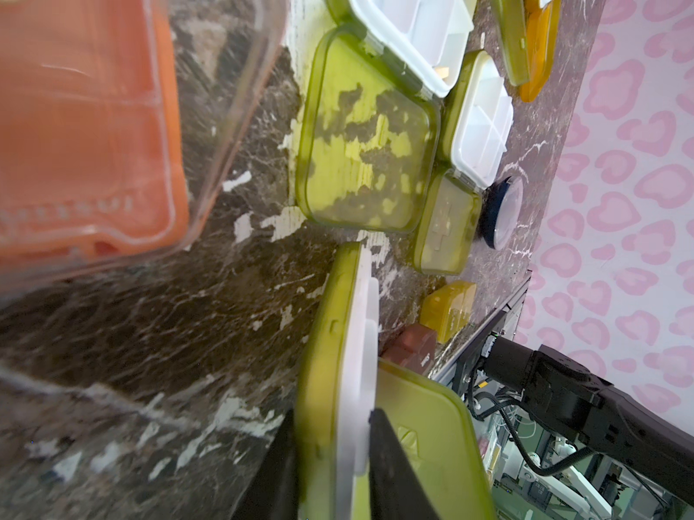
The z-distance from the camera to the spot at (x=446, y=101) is 182 millimetres.
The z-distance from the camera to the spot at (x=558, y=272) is 685 millimetres.
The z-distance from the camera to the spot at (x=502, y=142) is 231 millimetres.
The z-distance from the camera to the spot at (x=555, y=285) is 694 millimetres.
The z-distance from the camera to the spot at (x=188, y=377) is 103 millimetres.
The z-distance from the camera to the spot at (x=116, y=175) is 61 millimetres.
